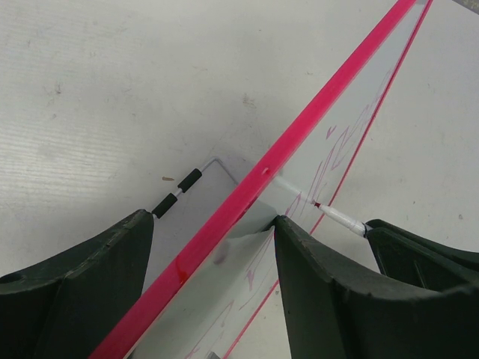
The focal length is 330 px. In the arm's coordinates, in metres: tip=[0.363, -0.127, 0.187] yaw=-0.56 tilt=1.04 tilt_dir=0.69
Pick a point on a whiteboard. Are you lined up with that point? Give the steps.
Whiteboard: pixel (194, 310)
Where the gripper would land, going straight down: (211, 220)
Error right in the picture ≈ -0.016 m
Error up in the picture ≈ -0.033 m
Picture right, in the arm's axes = (cos(yaw), sin(yaw)) = (cos(-0.56), sin(-0.56)) = (0.847, -0.531)
Picture up, in the arm's axes = (-sin(yaw), cos(yaw)) = (0.531, 0.847)
Move = error right · picture right + error up · picture up = -0.016 · (0.847, -0.531) + (-0.033) · (0.531, 0.847) = (-0.031, -0.019) m
Goal = tip + move = (0.363, -0.127) + (-0.031, -0.019) = (0.332, -0.146) m
Distance to move = √((-0.031)² + (-0.019)²) = 0.036 m
Lined up (within 0.02 m)? 0.036 ≥ 0.02, so no
